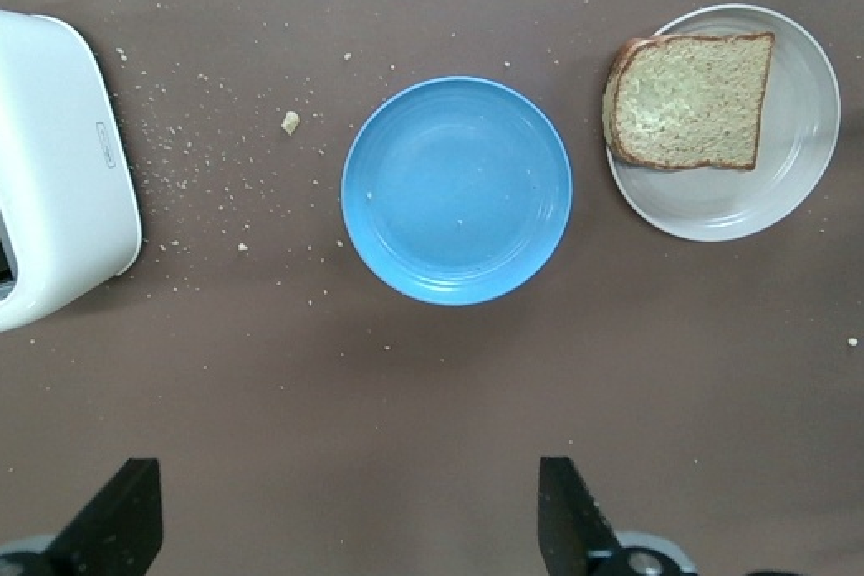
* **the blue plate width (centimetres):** 19.6
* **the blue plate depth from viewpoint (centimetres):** 56.8
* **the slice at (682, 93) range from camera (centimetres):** 51.9
